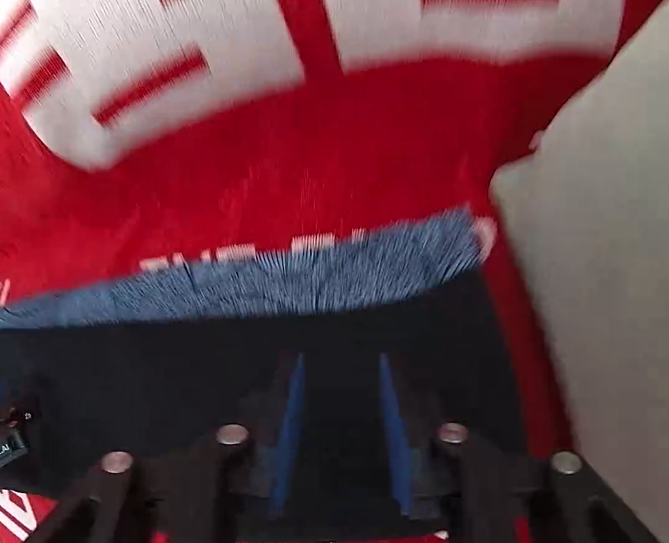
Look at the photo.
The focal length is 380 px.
Camera-to-point at x=261, y=473 range, in mm? Leave out the unit. -> 74
what is distance of the point at x=492, y=481 to the camera
[mm] Leave out the unit. -> 64
Based on this photo, what's the distance between the point at x=270, y=436 and the point at x=492, y=481, in mm? Leave out the unit. -> 51
distance from the point at x=542, y=492 to the point at x=518, y=489, in mm? Leave out the unit. -> 7
Distance of the point at x=270, y=436 from the lens, in mm? Leave out the unit. -> 83
